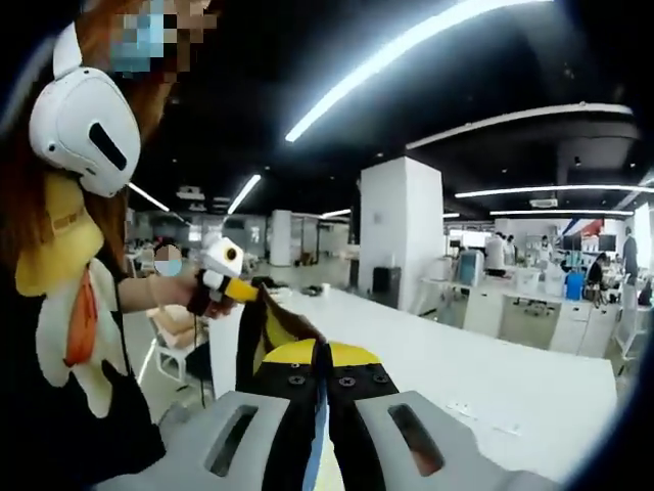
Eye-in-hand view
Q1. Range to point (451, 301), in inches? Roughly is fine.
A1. Close to 145in.

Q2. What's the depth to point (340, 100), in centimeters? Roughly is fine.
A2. 206cm.

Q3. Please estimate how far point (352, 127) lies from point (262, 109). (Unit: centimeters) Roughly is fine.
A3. Approximately 120cm.

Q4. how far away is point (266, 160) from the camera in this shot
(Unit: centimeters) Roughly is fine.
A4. Roughly 369cm from the viewpoint.

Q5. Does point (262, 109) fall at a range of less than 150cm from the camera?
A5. no

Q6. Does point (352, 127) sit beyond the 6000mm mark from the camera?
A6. no

